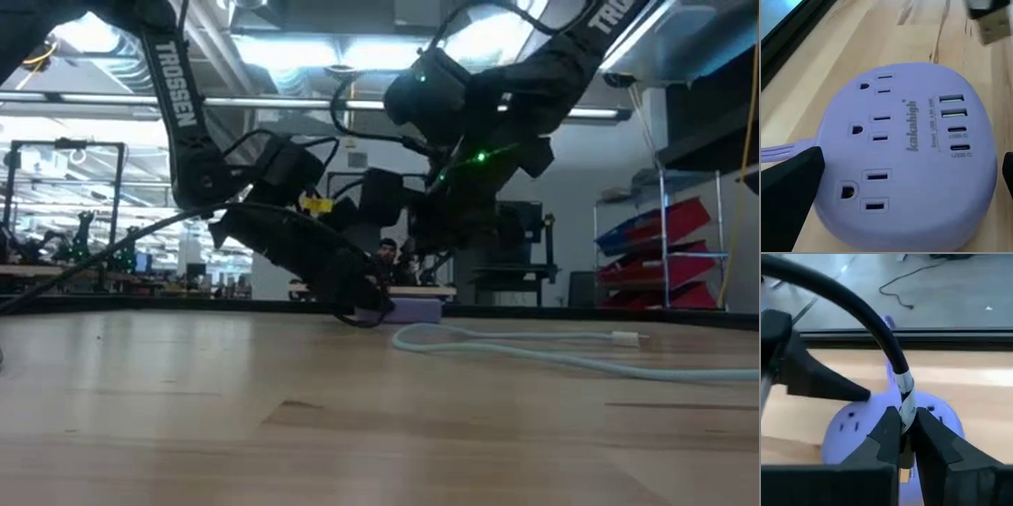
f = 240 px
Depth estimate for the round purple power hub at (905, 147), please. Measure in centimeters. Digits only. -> 12
